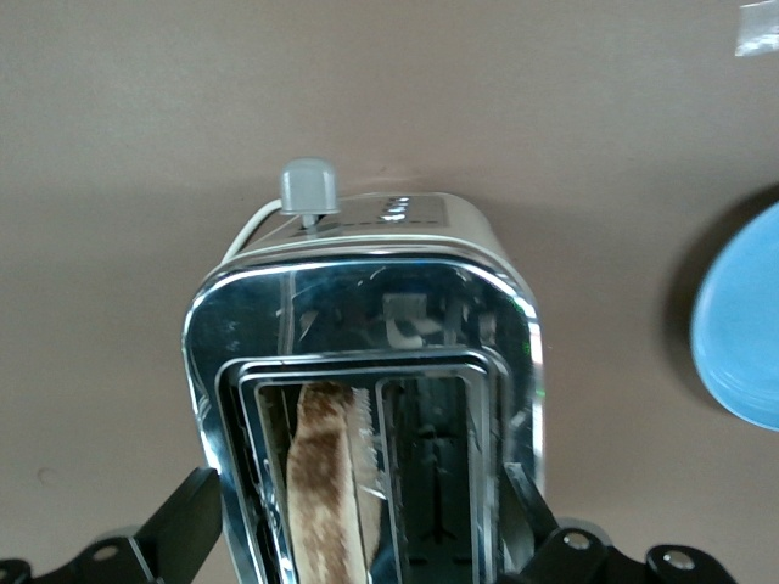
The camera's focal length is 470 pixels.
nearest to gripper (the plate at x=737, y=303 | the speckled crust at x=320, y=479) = the speckled crust
